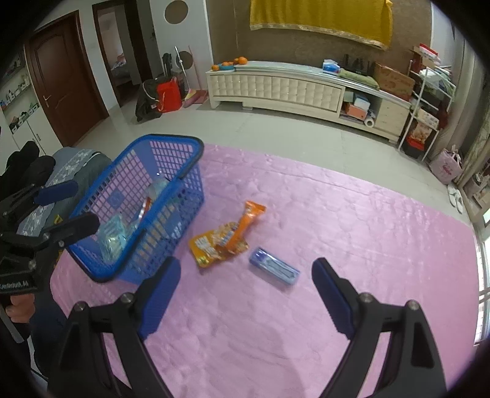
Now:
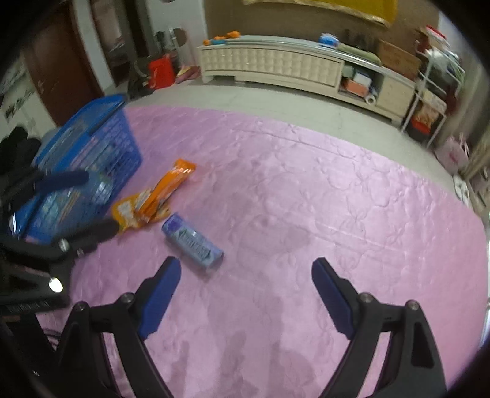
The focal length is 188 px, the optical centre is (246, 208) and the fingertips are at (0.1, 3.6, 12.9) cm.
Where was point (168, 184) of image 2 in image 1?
[246, 223]
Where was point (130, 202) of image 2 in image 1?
[206, 237]
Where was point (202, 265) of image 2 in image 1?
[288, 282]
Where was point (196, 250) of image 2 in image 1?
[282, 272]
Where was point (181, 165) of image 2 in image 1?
[253, 207]
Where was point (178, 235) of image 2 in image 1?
[266, 264]
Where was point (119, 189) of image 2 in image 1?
[187, 225]
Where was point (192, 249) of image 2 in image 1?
[280, 272]
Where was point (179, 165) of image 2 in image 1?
[251, 207]
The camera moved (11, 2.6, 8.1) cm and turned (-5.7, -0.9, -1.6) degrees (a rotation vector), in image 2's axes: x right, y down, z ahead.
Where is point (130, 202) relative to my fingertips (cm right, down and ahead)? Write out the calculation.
Match in image 1: (206, 237)
Lens distortion: too large to triangulate
Depth ≈ 24.4 cm
Right of the camera ≈ -17.4 cm
Down from the camera ≈ -0.9 cm
Offset = (right, down, depth) − fingertips = (-17.4, -0.9, 24.4) − (0.1, 3.6, 12.9) = (-17.5, -4.5, 11.5) cm
Between the fingers? no
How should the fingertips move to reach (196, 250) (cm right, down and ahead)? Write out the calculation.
Match in image 1: (282, 272)
Lens distortion: small
Corrected for the turn = (282, 272) rotated by (5.7, 0.9, 1.6) degrees = (283, 253)
Shift in x = 283 − 196 = 87 px
Pixels from centre = 283 − 246 = 37 px
Depth = (focal length × move right − pixels from centre × move ahead) ÷ shift = (188 × 11 − 37 × 8.1) ÷ 87 = (2068 − 299.7) ÷ 87 = 1768.3 ÷ 87 = 20.3 cm
Right of the camera ≈ -5.6 cm
Down from the camera ≈ 4.7 cm
Offset = (right, down, depth) − fingertips = (-5.6, 4.7, 20.3) − (0.1, 3.6, 12.9) = (-5.7, 1.1, 7.4) cm
Between the fingers? no
